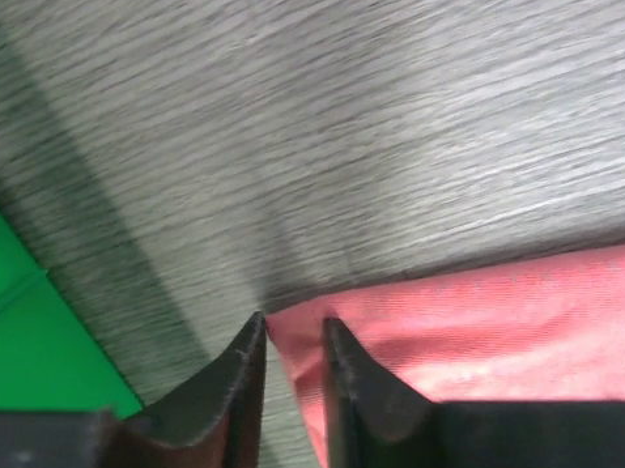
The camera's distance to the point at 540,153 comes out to 4.9 inches.
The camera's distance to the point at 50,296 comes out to 6.0 inches.
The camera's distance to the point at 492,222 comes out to 5.3 inches.
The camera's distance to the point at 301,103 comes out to 5.0 inches.
